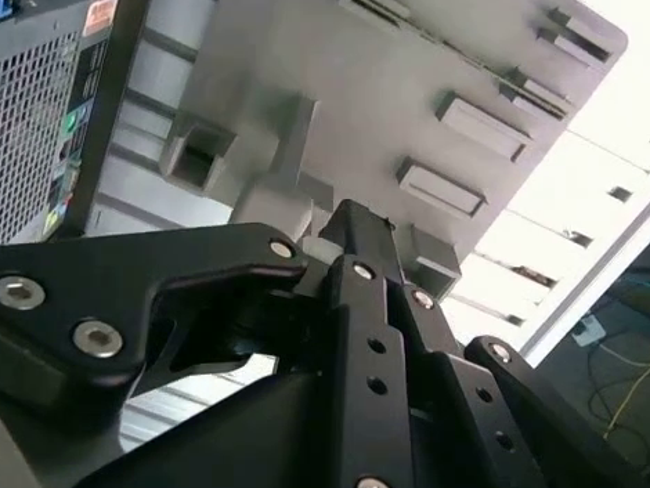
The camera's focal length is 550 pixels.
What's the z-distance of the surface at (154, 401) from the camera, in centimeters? 47.4 centimeters
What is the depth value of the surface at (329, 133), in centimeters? 34.2 centimeters
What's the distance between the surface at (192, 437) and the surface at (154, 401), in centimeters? 44.0 centimeters
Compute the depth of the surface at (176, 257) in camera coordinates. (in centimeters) 9.9 centimeters
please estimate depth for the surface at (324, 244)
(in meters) 0.143 meters
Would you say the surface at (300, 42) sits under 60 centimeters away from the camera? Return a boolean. True
